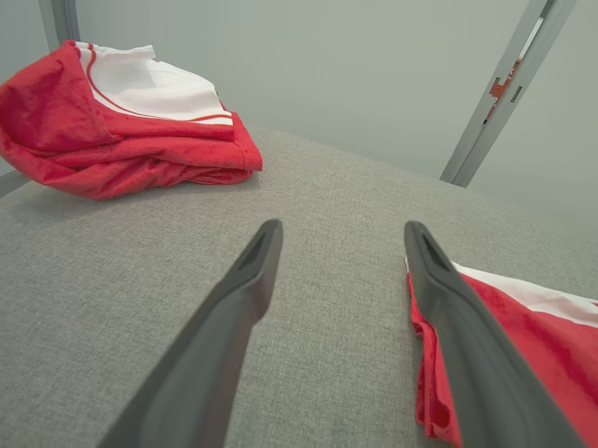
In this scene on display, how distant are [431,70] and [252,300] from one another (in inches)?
26.99

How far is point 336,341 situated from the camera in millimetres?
203

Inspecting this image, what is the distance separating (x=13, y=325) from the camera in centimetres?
18.7

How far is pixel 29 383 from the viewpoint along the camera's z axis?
0.548 ft

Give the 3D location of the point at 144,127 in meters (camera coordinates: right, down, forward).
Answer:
(-0.130, -0.082, 0.268)

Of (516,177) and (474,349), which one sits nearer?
(474,349)

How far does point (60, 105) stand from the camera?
0.234m

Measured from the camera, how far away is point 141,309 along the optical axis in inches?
8.03

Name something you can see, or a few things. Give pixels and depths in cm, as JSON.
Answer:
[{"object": "garment", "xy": [590, 360], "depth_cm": 18.3}]

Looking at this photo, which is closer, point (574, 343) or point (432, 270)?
point (432, 270)

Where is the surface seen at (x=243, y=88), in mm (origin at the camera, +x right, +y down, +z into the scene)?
(-130, -325, 733)

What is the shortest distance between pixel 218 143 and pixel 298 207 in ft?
0.314

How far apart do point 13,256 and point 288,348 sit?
0.199 metres

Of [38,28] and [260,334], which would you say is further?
[38,28]

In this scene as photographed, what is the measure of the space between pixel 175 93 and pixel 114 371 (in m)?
0.244

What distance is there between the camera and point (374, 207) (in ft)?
1.073

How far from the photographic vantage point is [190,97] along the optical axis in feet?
0.990

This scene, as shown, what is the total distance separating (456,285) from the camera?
2.93 inches
